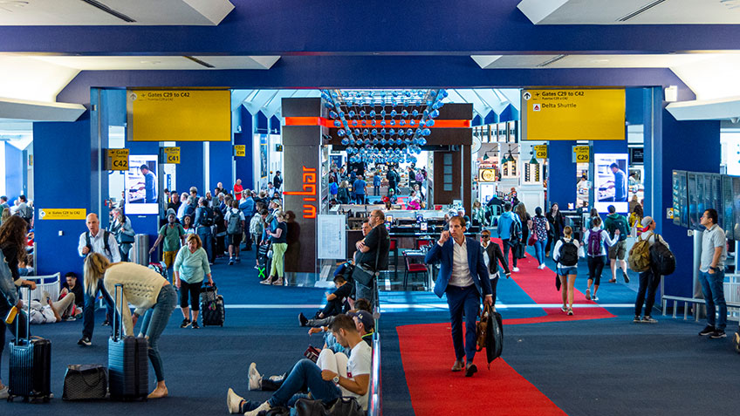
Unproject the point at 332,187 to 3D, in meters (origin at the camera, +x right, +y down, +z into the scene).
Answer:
(-1.22, -0.69, 27.64)

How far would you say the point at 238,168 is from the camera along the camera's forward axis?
1218 inches

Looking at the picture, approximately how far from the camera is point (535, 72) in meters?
13.1

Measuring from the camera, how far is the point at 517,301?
14.0m

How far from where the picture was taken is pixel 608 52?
30.8 ft

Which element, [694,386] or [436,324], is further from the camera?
[436,324]

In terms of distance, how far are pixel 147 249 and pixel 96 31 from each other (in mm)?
8677

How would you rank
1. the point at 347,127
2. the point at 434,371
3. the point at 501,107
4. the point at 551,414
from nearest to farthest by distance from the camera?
the point at 551,414
the point at 434,371
the point at 347,127
the point at 501,107

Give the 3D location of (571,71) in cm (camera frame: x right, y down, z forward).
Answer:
(316, -214, 1310)

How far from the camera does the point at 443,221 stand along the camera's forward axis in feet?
59.7

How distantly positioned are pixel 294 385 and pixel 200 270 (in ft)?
18.2

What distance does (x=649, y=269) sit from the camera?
442 inches

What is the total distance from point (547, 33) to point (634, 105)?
12.5m

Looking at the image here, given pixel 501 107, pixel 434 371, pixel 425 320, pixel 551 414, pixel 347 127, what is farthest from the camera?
pixel 501 107

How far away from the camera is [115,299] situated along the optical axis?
22.3 ft

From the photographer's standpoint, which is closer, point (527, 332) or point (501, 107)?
point (527, 332)

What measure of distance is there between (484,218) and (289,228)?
8577 mm

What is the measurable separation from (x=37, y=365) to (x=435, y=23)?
519 centimetres

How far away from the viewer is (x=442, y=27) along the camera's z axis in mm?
8984

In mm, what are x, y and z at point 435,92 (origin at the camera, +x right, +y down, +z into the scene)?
(1377, -2407, 17447)

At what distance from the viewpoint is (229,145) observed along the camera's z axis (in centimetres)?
2813

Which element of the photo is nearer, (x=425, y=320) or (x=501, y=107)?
(x=425, y=320)

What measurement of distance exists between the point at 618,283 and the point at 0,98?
1127 cm
